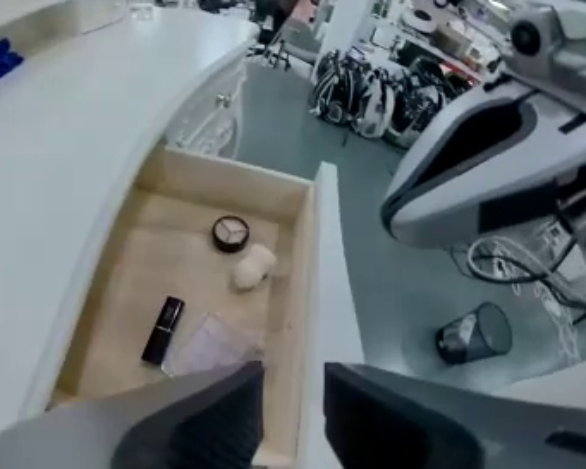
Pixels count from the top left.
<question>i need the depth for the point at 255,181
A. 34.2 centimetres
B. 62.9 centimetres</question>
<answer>A.</answer>
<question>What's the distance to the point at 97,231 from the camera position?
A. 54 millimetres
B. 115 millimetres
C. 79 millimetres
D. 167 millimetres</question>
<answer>D.</answer>
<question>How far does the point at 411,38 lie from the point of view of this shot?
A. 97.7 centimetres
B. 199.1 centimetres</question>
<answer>B.</answer>
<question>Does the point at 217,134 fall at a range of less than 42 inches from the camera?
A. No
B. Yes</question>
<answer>B.</answer>
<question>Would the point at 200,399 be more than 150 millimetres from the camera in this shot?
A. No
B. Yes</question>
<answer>A.</answer>
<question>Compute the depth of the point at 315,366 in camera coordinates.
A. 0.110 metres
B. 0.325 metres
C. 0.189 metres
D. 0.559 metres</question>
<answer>C.</answer>
